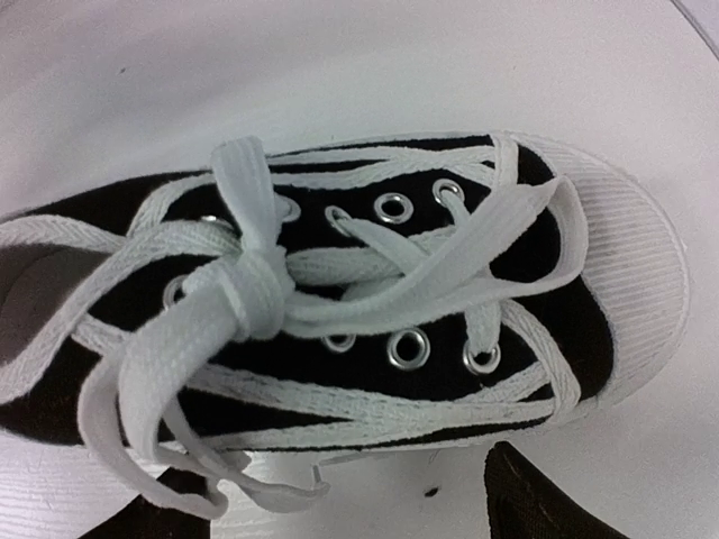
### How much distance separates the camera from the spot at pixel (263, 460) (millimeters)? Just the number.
121

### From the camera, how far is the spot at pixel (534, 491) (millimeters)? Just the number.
66

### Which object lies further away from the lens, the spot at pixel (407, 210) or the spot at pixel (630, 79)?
spot at pixel (630, 79)

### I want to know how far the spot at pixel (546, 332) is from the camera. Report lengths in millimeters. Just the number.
73

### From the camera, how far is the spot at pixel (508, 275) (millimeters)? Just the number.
77

